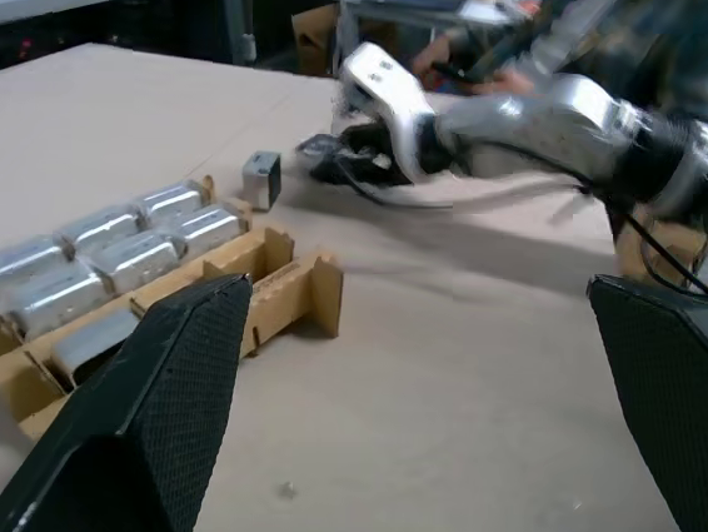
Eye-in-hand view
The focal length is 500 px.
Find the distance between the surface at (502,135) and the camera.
It's about 33 cm away.
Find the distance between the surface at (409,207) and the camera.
It's about 44 cm away.
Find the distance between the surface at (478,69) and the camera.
It's about 93 cm away.
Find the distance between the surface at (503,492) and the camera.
It's about 23 cm away.
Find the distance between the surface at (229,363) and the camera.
It's about 9 cm away.
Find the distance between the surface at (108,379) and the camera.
It's about 6 cm away.
